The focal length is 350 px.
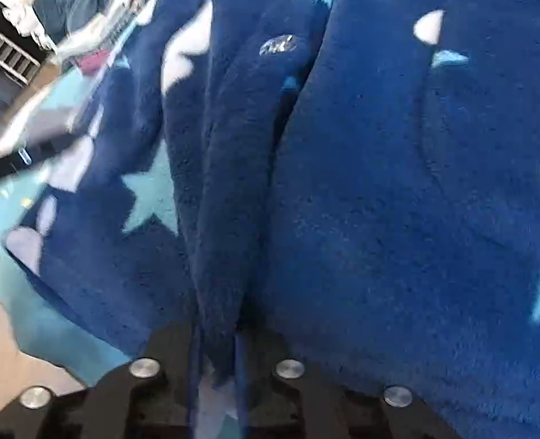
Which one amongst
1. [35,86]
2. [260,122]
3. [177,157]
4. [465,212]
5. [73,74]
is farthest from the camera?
[35,86]

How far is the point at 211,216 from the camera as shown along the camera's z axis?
12.5cm

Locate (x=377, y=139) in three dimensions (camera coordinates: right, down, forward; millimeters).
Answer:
(37, -27, 115)

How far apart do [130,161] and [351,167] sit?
13.5 centimetres

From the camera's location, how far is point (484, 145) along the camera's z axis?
94 mm

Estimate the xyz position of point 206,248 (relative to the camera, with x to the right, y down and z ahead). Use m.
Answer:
(-0.023, 0.011, 0.129)

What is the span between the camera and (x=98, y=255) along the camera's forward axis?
18.2 centimetres

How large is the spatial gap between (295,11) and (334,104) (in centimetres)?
7.4

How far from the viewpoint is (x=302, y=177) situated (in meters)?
0.12

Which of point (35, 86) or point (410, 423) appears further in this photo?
point (35, 86)

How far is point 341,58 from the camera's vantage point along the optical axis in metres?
0.14

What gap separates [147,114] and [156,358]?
0.16m

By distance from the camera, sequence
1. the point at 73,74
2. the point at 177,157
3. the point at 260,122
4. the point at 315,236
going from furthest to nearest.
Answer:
the point at 73,74, the point at 177,157, the point at 260,122, the point at 315,236

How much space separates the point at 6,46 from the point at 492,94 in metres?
4.70

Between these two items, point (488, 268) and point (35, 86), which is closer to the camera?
point (488, 268)

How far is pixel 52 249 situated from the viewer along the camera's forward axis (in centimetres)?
20.0

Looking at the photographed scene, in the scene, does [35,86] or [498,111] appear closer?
[498,111]

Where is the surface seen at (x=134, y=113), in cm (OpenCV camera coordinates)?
(-8.7, -7.0, 21.1)

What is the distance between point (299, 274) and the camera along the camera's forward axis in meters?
0.11

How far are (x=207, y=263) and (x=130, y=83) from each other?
0.18 metres

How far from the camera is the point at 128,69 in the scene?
0.812 ft

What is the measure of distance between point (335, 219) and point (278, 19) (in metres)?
0.12

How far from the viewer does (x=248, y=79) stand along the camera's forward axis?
5.61 inches
